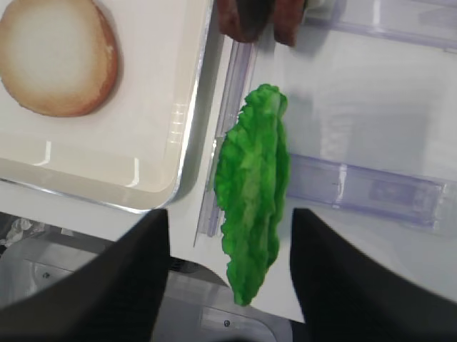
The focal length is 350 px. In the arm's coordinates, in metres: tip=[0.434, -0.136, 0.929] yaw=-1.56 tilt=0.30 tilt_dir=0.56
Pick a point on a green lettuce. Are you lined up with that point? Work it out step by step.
Green lettuce: at (251, 185)
Spot straight below the gripper: (247, 193)
Offset right in the picture ≈ 0.001 m
Offset up in the picture ≈ 0.003 m
Picture right, in the arm's axes = (cos(yaw), sin(yaw)) = (cos(-1.56), sin(-1.56)) = (0.011, -1.000)
Picture up, in the arm's axes = (-sin(yaw), cos(yaw)) = (1.000, 0.011)
Move = offset right * picture right + offset up * picture up = 0.001 * (0.011, -1.000) + 0.003 * (1.000, 0.011) = (0.003, -0.001) m
Goal = tip + move = (0.434, -0.136) + (0.003, -0.001) = (0.437, -0.137) m
Length of the move = sqrt(0.003^2 + (-0.001)^2) = 0.003 m
Lined up (within 0.02 m)? 0.003 < 0.02, so yes
